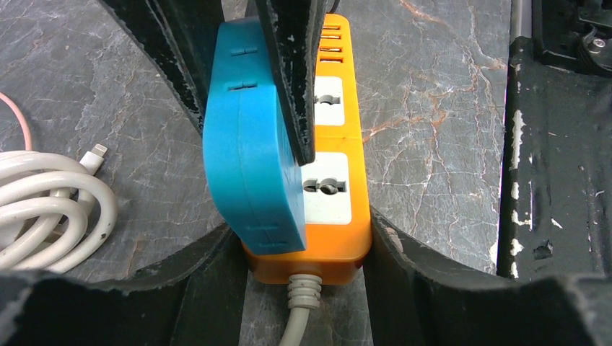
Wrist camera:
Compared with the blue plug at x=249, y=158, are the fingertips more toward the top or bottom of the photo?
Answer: Bottom
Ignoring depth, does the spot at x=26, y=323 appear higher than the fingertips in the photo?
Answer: No
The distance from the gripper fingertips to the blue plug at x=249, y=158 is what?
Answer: Approximately 8.8 cm
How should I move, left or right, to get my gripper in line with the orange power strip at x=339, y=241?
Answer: Right
